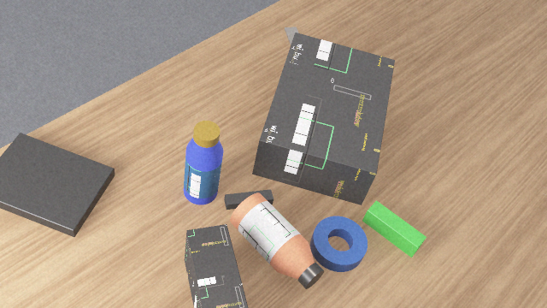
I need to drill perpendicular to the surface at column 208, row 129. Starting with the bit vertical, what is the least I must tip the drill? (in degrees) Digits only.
0
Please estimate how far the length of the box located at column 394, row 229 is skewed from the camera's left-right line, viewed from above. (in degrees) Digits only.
39
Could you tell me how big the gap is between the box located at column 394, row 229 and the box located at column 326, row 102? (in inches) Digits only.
0.6
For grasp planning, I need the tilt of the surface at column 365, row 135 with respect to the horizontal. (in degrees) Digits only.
0
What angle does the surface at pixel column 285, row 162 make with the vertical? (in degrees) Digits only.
0
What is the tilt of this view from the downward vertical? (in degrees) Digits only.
39
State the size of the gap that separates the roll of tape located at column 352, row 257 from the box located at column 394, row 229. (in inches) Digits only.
0.8
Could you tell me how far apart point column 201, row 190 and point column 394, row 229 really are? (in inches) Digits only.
9.7
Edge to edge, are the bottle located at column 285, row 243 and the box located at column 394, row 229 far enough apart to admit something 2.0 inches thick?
Yes
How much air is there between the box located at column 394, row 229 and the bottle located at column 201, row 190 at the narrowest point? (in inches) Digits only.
7.6
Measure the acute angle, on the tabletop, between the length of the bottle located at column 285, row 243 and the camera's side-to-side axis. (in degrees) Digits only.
47
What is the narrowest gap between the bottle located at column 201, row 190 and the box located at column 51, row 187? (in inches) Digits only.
3.5
